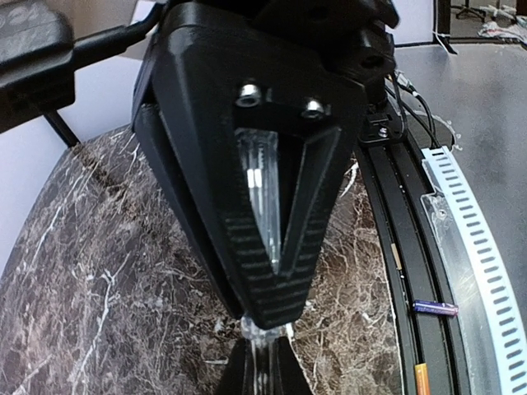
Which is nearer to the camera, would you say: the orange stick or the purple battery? the orange stick
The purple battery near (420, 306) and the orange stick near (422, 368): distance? 55 mm
